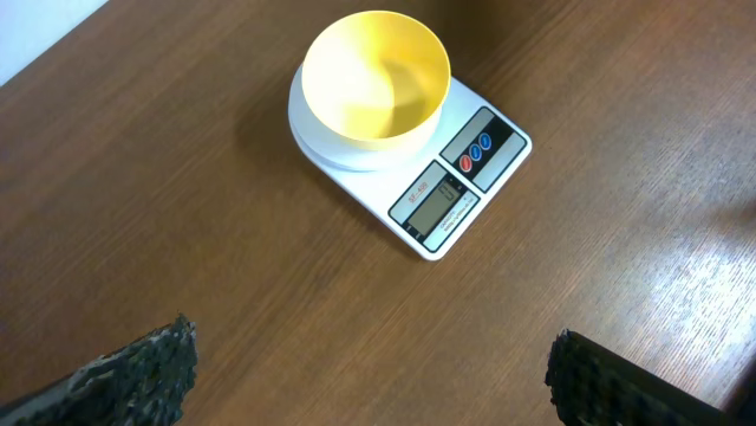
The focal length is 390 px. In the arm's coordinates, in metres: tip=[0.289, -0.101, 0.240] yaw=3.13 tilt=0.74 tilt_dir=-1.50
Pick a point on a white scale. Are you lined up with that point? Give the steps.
White scale: at (427, 184)
Where the gripper would land if it went straight down: (398, 332)
Error right in the picture ≈ 0.027 m
Error up in the picture ≈ 0.129 m
Picture right, in the arm's axes = (cos(yaw), sin(yaw)) = (cos(3.13), sin(3.13)) = (-1.000, 0.012)
Picture up, in the arm's axes = (-sin(yaw), cos(yaw)) = (-0.012, -1.000)
Move = error right * picture right + error up * picture up = 0.027 * (-1.000, 0.012) + 0.129 * (-0.012, -1.000) = (-0.029, -0.129) m
Goal = tip + move = (0.289, -0.101) + (-0.029, -0.129) = (0.260, -0.230) m
Distance to move = sqrt((-0.029)^2 + (-0.129)^2) = 0.132 m
Lined up (within 0.02 m)? 0.132 >= 0.02, so no
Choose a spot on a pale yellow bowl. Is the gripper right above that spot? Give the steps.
Pale yellow bowl: at (376, 71)
Where the gripper would land if it went straight down: (398, 332)
Error right in the picture ≈ -0.019 m
Error up in the picture ≈ 0.231 m
Picture right, in the arm's axes = (cos(yaw), sin(yaw)) = (cos(3.13), sin(3.13)) = (-1.000, 0.012)
Picture up, in the arm's axes = (-sin(yaw), cos(yaw)) = (-0.012, -1.000)
Move = error right * picture right + error up * picture up = -0.019 * (-1.000, 0.012) + 0.231 * (-0.012, -1.000) = (0.016, -0.231) m
Goal = tip + move = (0.289, -0.101) + (0.016, -0.231) = (0.305, -0.332) m
Distance to move = sqrt(0.016^2 + (-0.231)^2) = 0.232 m
Lined up (within 0.02 m)? 0.232 >= 0.02, so no
